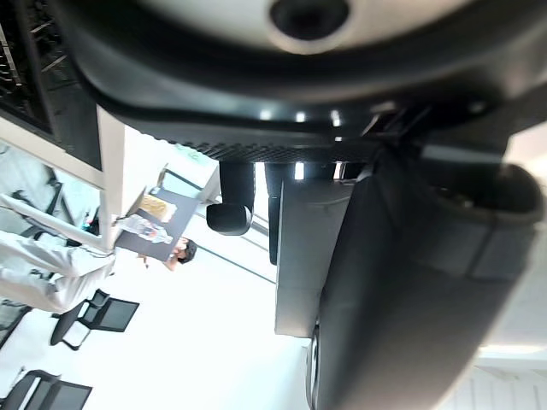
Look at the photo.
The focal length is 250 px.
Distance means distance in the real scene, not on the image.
Pixel (351, 200) and pixel (256, 116): distance?

1.2in

Find the depth of pixel (453, 370).

2.1in

For this image, determine the depth of pixel (81, 49).

1.7in

Tell me how far it is between pixel (453, 370) and pixel (473, 79).

2.2in

